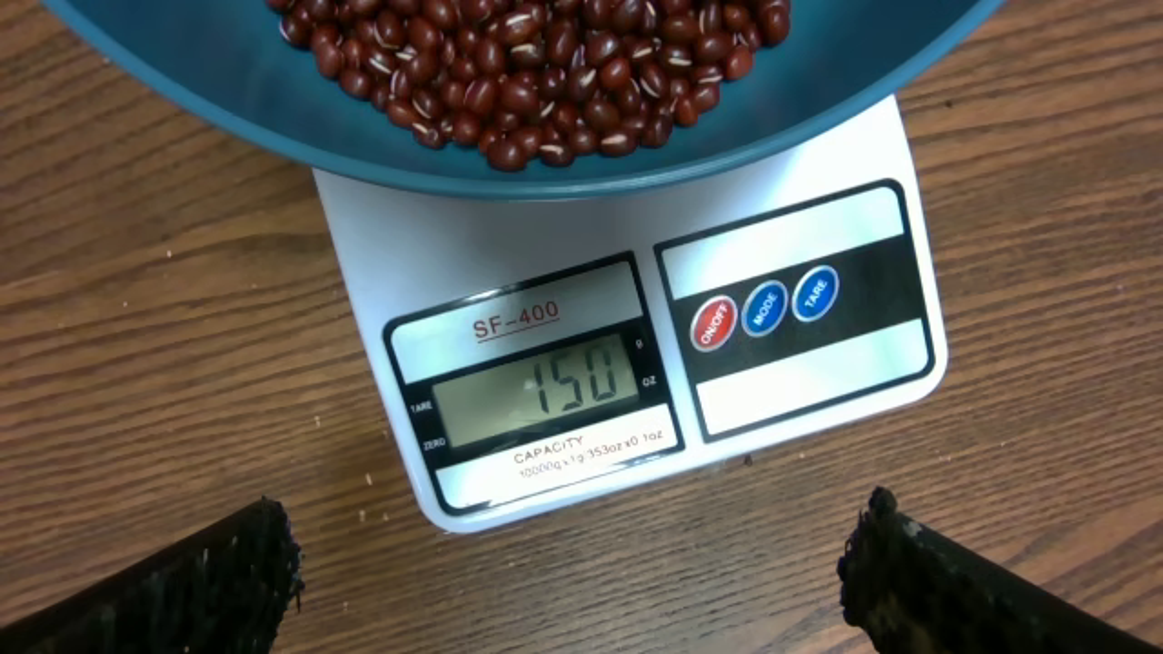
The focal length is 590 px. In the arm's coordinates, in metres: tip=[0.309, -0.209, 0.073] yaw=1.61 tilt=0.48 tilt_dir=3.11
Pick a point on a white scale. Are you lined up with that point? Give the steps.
White scale: pixel (615, 338)
Spot straight below the gripper: (571, 458)
Error right in the picture ≈ 0.011 m
Error up in the picture ≈ 0.033 m
Picture right, in the arm's axes = (cos(yaw), sin(yaw)) = (cos(1.61), sin(1.61)) = (-0.039, 0.999)
Picture up, in the arm's axes = (-sin(yaw), cos(yaw)) = (-0.999, -0.039)
Move = error right × picture right + error up × picture up = 0.011 × (-0.039, 0.999) + 0.033 × (-0.999, -0.039) = (-0.033, 0.010) m
Goal = tip + move = (0.309, -0.209) + (-0.033, 0.010) = (0.276, -0.199) m
Length of the move = √((-0.033)² + 0.010²) = 0.034 m
Lined up (within 0.02 m)? 0.034 ≥ 0.02, so no
